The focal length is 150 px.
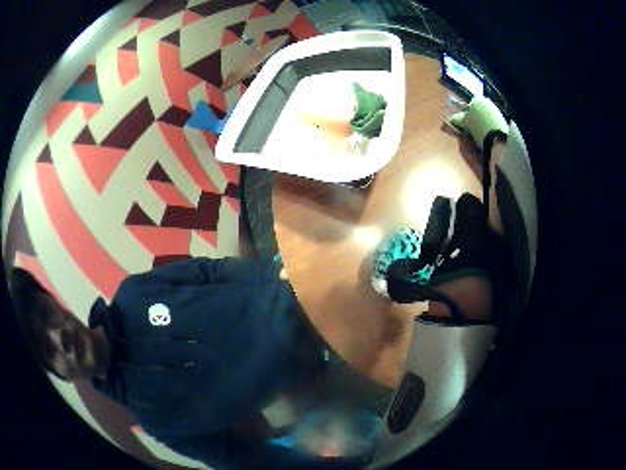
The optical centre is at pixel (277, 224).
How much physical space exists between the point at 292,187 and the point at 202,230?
1.255 metres

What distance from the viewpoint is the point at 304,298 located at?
0.234 meters

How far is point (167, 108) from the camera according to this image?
113.6 centimetres

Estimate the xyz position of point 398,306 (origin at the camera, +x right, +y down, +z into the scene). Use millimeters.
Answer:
(159, 109, 150)

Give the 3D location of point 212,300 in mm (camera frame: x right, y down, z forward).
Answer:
(-152, 177, 311)

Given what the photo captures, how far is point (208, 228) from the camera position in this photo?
137.7 centimetres

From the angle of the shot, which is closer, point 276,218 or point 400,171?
point 400,171

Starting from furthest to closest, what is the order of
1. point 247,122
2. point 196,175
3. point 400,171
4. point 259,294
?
point 196,175
point 259,294
point 247,122
point 400,171

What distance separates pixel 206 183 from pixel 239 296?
154.1 centimetres

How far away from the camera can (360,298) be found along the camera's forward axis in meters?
0.183

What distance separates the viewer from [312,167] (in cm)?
13.2

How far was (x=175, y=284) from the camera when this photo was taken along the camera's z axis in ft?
1.046

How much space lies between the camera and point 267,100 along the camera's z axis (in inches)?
11.02

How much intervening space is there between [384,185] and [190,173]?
1.701 metres

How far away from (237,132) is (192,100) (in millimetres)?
1951

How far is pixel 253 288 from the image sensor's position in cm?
41.1

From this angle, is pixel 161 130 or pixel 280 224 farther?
pixel 161 130

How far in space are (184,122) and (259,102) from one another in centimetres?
173.8

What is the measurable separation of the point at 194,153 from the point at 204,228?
3.004 feet

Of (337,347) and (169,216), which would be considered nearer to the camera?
(337,347)

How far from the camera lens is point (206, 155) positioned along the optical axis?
166.7 centimetres

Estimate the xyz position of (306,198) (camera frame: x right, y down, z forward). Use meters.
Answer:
(0.051, -0.047, 0.268)

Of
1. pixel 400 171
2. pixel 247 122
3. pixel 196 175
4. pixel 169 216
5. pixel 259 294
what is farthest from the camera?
pixel 196 175
